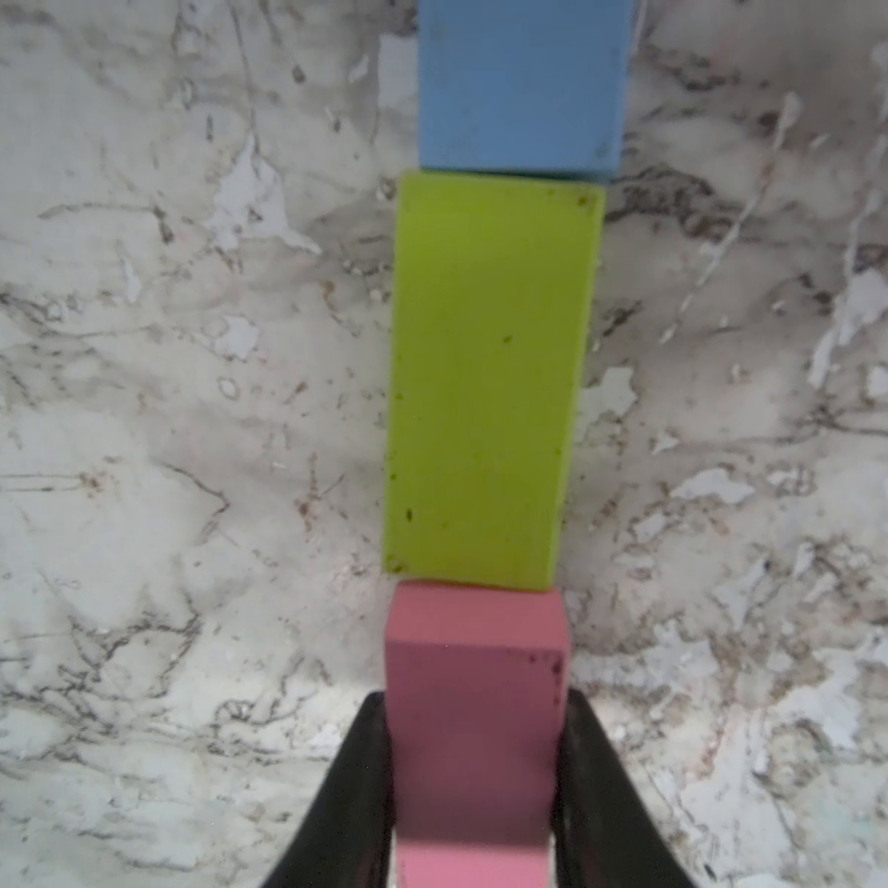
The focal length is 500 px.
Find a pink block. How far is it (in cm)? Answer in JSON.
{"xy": [475, 645], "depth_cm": 7.7}
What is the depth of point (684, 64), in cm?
7.8
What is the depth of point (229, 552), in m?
0.10
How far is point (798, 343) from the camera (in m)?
0.09
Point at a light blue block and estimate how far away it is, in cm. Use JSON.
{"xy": [519, 63], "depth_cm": 6.7}
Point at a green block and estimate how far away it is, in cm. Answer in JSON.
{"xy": [499, 238], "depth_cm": 7.3}
